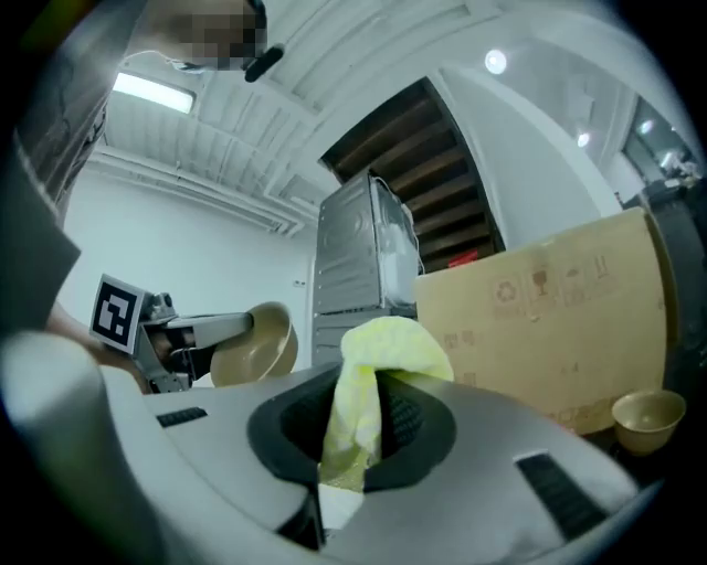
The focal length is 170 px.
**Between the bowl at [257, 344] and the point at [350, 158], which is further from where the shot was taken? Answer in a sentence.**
It would be the point at [350, 158].

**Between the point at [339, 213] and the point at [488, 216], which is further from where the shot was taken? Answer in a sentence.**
It would be the point at [488, 216].

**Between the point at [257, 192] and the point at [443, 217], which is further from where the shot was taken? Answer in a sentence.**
It would be the point at [257, 192].

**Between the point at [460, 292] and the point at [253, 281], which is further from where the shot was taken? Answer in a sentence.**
It would be the point at [253, 281].

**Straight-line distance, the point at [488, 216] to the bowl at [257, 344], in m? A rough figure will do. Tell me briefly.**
Best guess: 2.0 m.

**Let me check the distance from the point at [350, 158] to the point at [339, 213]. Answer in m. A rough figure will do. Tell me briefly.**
0.9 m

